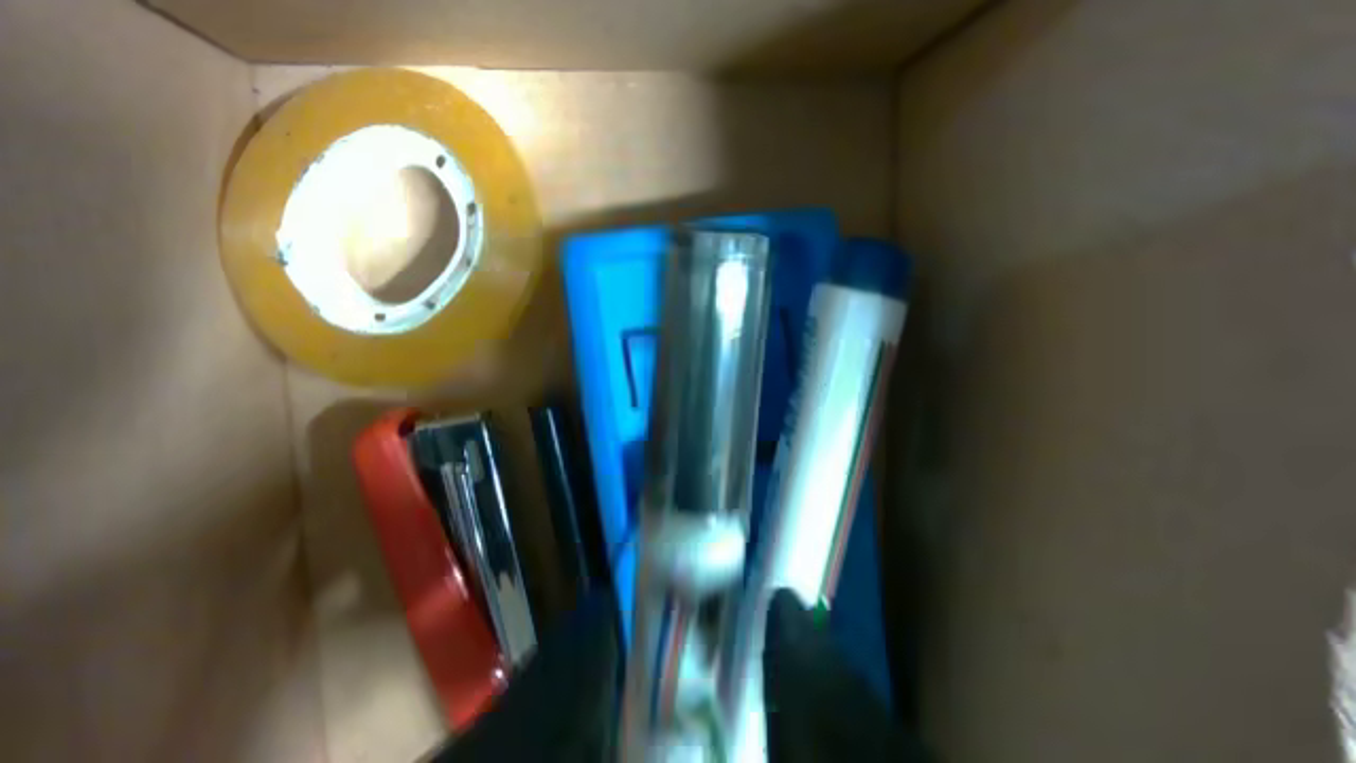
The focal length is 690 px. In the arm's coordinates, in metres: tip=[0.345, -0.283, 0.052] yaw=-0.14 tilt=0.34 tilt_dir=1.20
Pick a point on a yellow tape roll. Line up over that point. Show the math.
Yellow tape roll: pixel (378, 119)
Spot straight below the gripper: (676, 626)
Gap right in the picture ≈ -0.050 m
Gap up in the picture ≈ 0.076 m
Picture right, in the arm's axes = (cos(yaw), sin(yaw)) = (cos(-0.14), sin(-0.14)) = (0.990, -0.140)
Picture up, in the arm's axes = (-sin(yaw), cos(yaw)) = (0.140, 0.990)
Move = gap right × picture right + gap up × picture up = -0.050 × (0.990, -0.140) + 0.076 × (0.140, 0.990) = (-0.039, 0.082) m
Goal = tip + move = (0.345, -0.283) + (-0.039, 0.082) = (0.306, -0.201) m
Distance to move = √((-0.039)² + 0.082²) = 0.091 m
Lined up already (within 0.02 m)? 0.091 ≥ 0.02, so no
